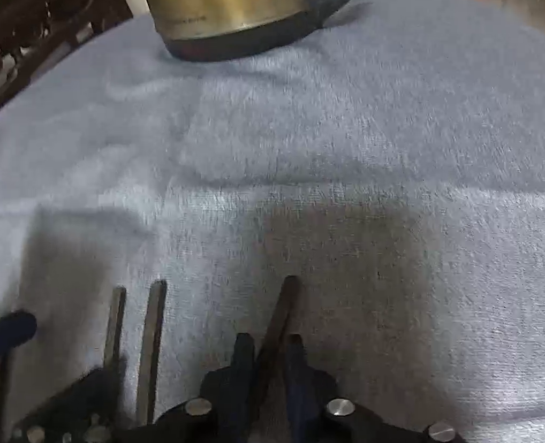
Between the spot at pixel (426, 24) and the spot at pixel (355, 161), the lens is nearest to the spot at pixel (355, 161).
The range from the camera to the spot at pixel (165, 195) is 6.7 inches.
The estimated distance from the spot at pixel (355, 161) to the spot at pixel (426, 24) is 7.7 inches.
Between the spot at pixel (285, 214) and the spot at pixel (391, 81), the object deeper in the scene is the spot at pixel (391, 81).
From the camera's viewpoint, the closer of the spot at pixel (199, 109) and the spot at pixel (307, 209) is the spot at pixel (307, 209).
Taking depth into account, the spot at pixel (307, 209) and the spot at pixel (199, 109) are 4.3 inches apart.
